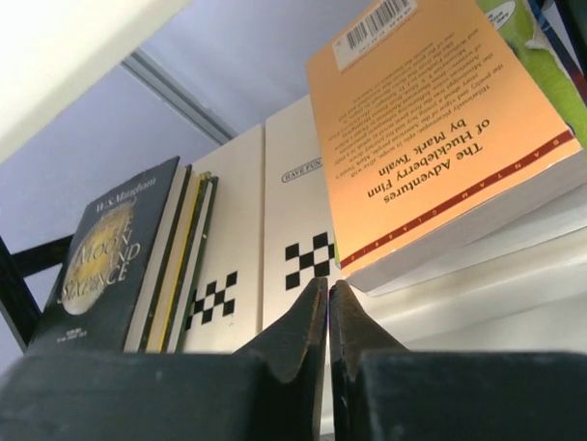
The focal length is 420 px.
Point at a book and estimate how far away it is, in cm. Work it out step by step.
Position in the image: (443, 166)
Opposite edges: (324, 175), (525, 69)
Size in the image = sqrt((525 - 324)**2 + (175 - 69)**2) = 227 px
Physical size ~ 10.3 cm
Distance = focal length * physical size / size in the image = 420 * 10.3 / 227 = 19.1 cm
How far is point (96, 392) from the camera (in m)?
0.03
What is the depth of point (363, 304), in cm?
24.9
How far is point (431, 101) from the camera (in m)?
0.20
